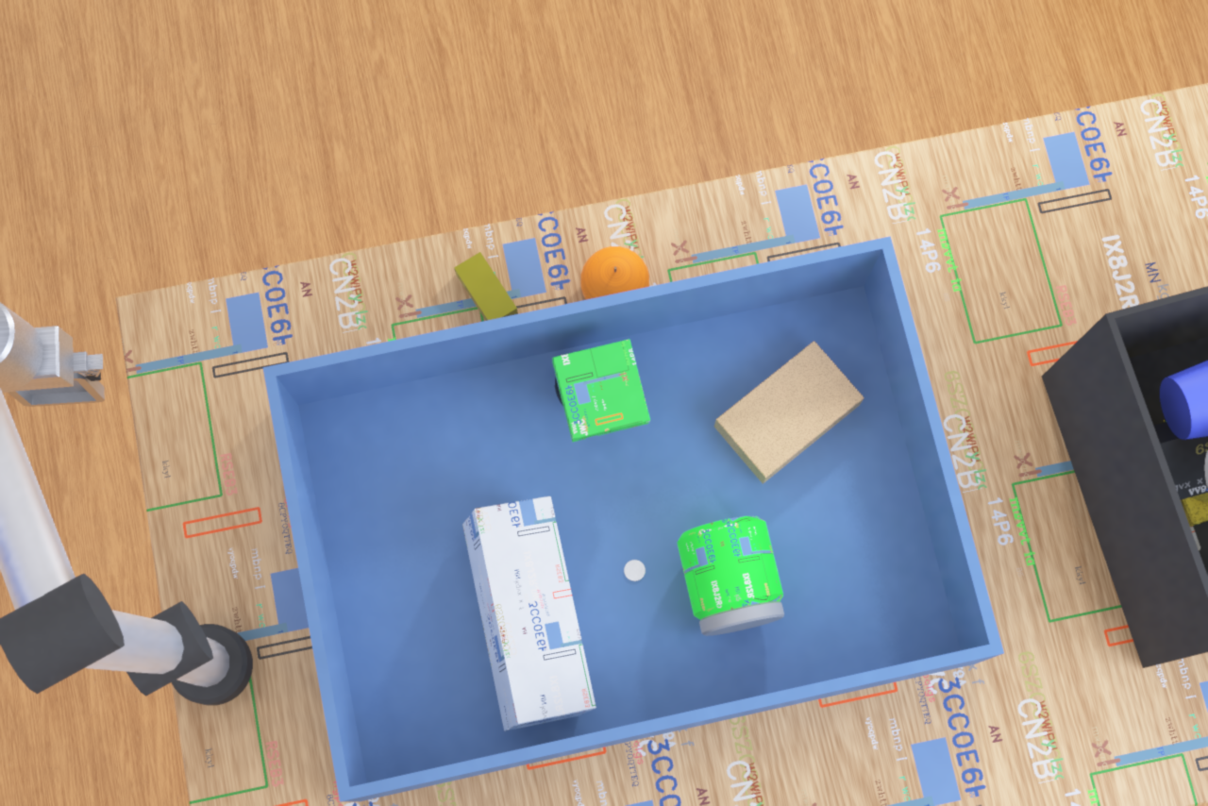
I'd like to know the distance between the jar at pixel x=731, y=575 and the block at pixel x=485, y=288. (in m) 0.38 metres.
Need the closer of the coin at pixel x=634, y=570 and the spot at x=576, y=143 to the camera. The coin at pixel x=634, y=570.
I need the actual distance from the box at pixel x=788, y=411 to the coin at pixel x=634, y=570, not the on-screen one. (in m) 0.21 metres.
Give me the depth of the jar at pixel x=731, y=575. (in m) 1.54 metres.
